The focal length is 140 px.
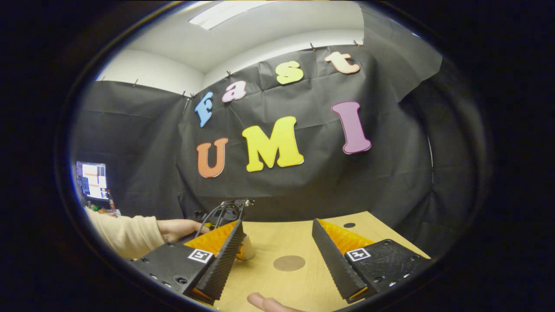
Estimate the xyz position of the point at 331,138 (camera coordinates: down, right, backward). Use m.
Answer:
(-0.114, 0.261, -0.643)

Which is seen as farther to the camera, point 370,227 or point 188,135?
point 188,135

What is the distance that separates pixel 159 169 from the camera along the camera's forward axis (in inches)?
36.76

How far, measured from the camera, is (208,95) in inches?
44.98

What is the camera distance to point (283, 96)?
2.703 ft

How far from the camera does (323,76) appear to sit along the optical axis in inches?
28.35

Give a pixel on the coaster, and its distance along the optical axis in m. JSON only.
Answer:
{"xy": [289, 263], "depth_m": 0.296}

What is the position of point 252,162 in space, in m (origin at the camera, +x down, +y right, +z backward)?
(0.019, -0.152, -0.810)

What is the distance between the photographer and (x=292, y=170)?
724 mm

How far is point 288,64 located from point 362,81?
1.919 feet

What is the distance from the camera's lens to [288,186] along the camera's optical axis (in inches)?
27.90

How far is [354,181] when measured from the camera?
59.3 centimetres

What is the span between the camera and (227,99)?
100.3cm

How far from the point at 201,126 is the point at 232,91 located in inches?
17.32

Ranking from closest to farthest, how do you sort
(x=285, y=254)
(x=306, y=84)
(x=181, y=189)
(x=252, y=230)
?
1. (x=285, y=254)
2. (x=252, y=230)
3. (x=306, y=84)
4. (x=181, y=189)

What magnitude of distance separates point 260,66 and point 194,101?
0.860m

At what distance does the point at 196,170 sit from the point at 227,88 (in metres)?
0.859

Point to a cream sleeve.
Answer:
(130, 232)

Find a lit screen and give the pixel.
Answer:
(92, 180)

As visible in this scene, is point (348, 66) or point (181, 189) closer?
point (348, 66)

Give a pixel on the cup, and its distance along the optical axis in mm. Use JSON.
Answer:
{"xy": [247, 249], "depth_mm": 328}
